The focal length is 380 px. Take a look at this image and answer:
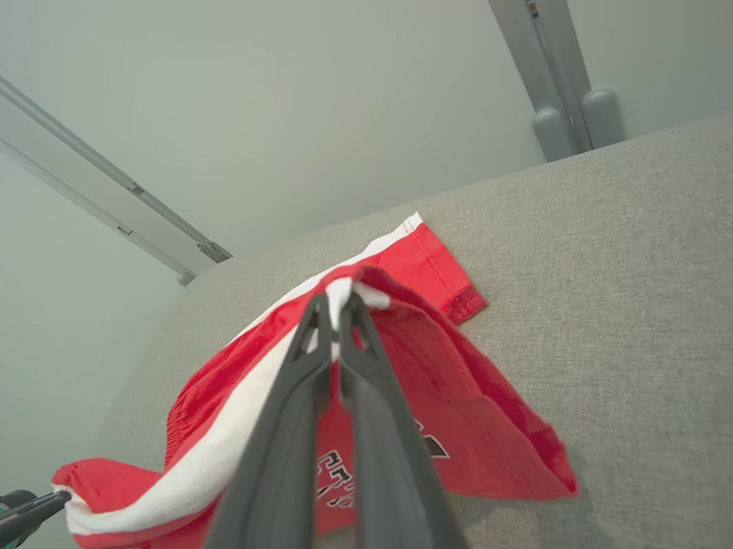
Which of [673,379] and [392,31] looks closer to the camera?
[673,379]

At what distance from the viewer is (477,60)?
1.659 feet

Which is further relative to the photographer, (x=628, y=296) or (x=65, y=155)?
(x=65, y=155)

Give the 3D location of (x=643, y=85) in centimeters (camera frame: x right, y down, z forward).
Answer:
(33.7, -23.1, 48.4)

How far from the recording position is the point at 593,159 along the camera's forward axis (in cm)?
28.6

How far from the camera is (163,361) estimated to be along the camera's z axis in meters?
0.511

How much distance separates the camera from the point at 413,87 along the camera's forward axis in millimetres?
556

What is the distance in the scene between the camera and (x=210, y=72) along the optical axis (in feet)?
1.998

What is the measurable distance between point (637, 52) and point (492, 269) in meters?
0.389

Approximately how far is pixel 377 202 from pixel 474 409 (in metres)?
0.669

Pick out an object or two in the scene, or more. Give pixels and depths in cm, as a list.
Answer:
- garment (437, 268): 28.5 cm

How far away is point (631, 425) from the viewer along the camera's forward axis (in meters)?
0.175

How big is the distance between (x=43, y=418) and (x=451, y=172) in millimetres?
1010

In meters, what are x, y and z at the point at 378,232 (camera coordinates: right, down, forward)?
(0.012, -0.042, 0.385)

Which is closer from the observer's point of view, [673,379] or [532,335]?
[673,379]

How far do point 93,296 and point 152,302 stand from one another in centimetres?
15.0

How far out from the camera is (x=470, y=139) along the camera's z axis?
0.603 meters

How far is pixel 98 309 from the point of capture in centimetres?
88.2
